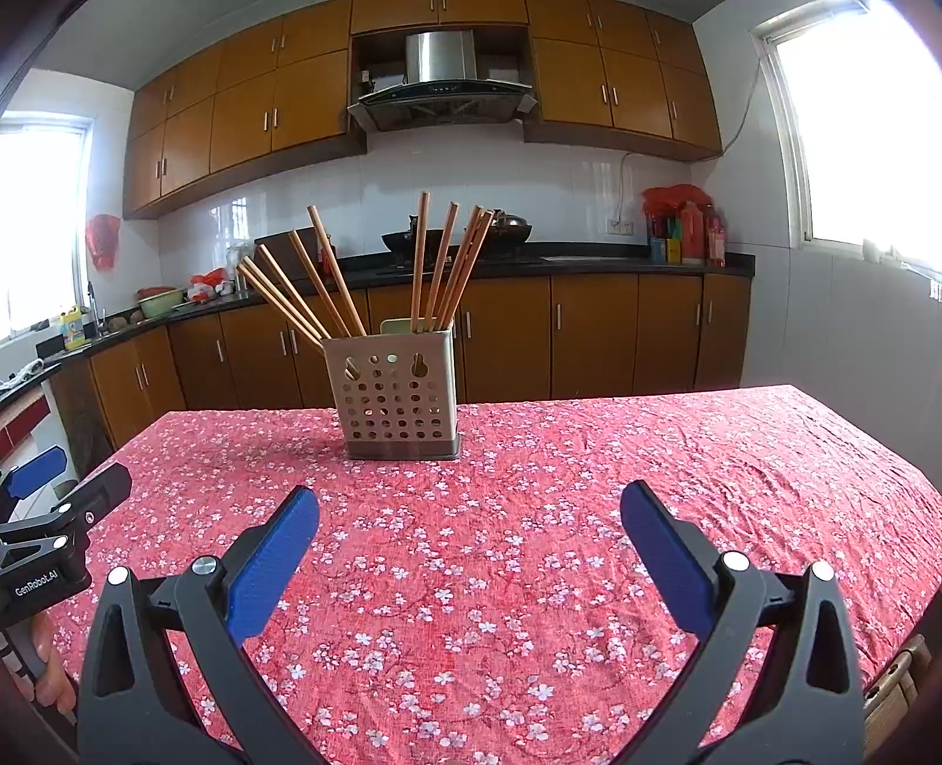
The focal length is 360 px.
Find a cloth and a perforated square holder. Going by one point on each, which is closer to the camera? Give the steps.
Cloth: pixel (472, 609), depth ≈ 20.7 cm
Perforated square holder: pixel (394, 378), depth ≈ 35.4 cm
Depths: 20.7 < 35.4
Answer: cloth
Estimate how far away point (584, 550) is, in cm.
24.9
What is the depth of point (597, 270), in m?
1.416
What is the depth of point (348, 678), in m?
0.152
